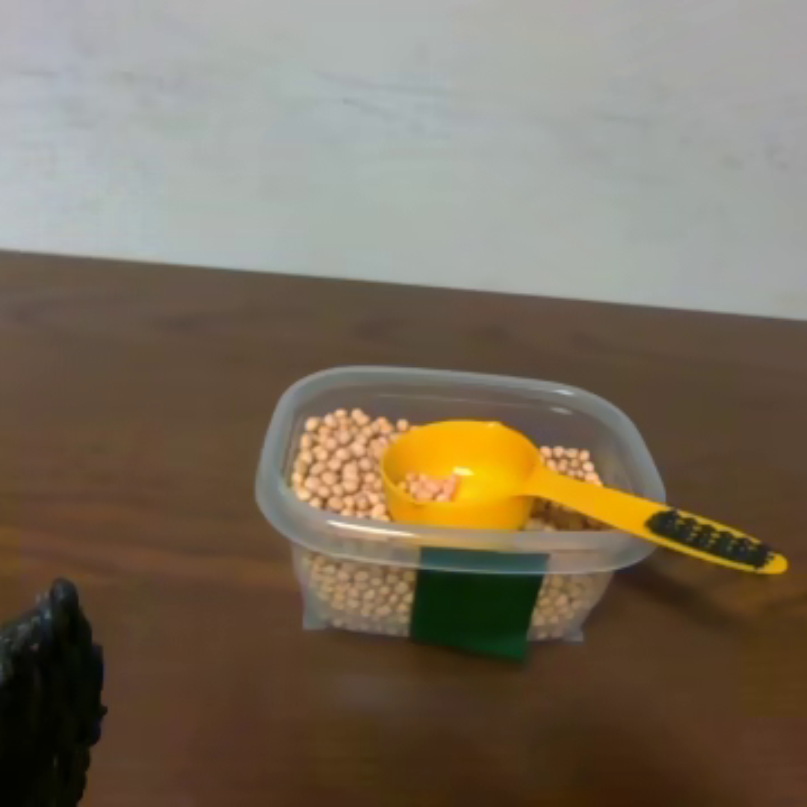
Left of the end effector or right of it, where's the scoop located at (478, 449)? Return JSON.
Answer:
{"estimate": "right"}
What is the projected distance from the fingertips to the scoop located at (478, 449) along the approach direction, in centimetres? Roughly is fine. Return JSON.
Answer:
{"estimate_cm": 22}
